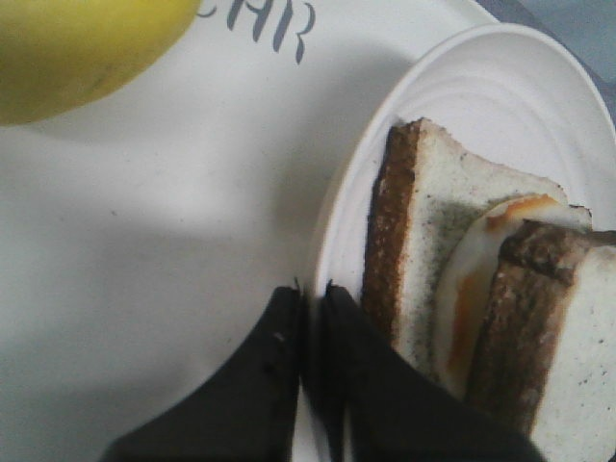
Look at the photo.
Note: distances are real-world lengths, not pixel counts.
<question>Any idea how far pixel <375, 153> is from pixel <125, 383>?</question>
<answer>10.6 cm.</answer>
<question>Depth comparison between pixel <260, 102> and pixel <329, 26>: which is farther?</question>
<answer>Pixel <329, 26>.</answer>
<question>Checking: how far is pixel <375, 153> from my camera right now?</question>
<answer>15.9 cm.</answer>
<question>Depth to pixel <147, 212>, please.</question>
<answer>15.4 cm.</answer>
